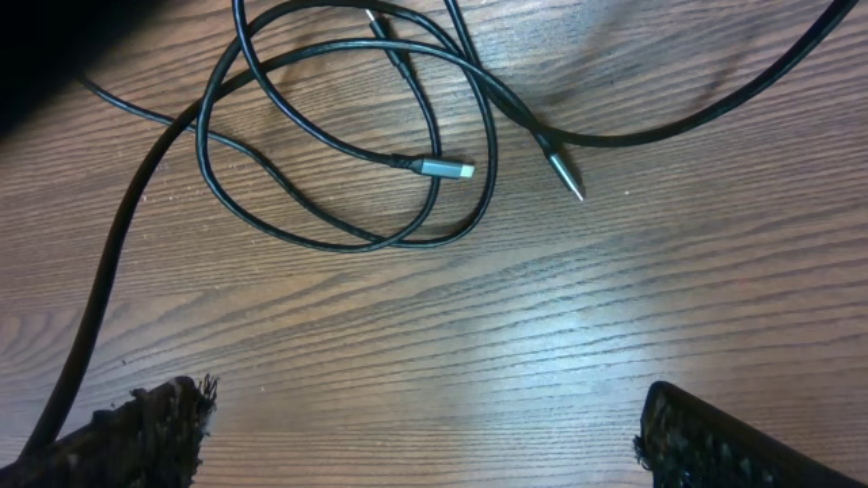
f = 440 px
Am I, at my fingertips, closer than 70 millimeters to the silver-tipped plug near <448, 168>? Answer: No
